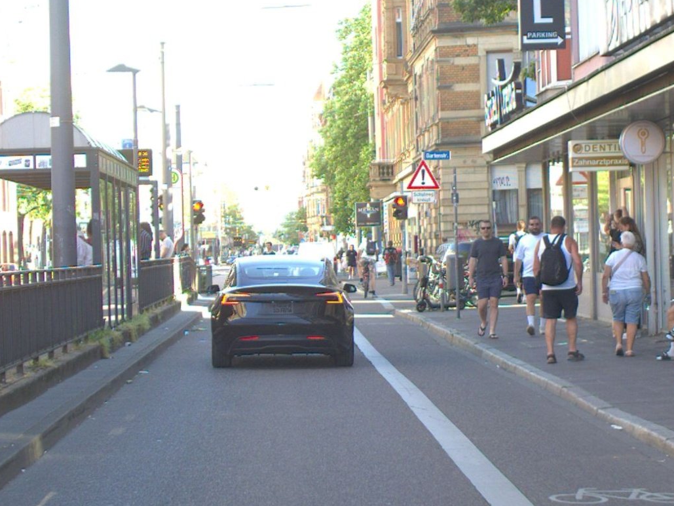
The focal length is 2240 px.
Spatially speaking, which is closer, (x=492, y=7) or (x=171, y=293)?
(x=171, y=293)

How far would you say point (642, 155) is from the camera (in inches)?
1301

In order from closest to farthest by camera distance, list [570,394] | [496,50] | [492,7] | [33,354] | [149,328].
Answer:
[33,354] → [570,394] → [149,328] → [492,7] → [496,50]

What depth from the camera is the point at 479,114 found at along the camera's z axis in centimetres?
7382

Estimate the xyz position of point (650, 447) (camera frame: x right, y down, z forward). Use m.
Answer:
(2.38, 1.46, 17.04)

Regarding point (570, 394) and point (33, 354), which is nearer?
point (33, 354)

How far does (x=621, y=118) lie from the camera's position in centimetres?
3052

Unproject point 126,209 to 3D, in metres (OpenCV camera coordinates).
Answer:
(-2.98, -0.61, 31.75)

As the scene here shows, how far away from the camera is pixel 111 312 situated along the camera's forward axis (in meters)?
28.7

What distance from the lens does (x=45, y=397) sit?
19.6 metres

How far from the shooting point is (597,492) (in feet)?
45.8

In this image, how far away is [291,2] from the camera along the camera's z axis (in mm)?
66802

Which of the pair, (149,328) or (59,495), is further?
(149,328)

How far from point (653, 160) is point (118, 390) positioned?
10376 millimetres

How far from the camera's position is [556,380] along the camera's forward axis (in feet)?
81.7

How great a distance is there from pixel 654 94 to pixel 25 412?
11.4 m

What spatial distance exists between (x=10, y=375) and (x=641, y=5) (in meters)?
11.5

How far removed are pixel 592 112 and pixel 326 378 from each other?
7.64 metres

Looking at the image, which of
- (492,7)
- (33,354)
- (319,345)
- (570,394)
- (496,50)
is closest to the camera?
(33,354)

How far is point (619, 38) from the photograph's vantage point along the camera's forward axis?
32.5 metres

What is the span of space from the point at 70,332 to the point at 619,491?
35.3 feet

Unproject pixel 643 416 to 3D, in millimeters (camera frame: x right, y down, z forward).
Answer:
(2612, 1384, 19152)

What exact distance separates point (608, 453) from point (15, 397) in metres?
4.88
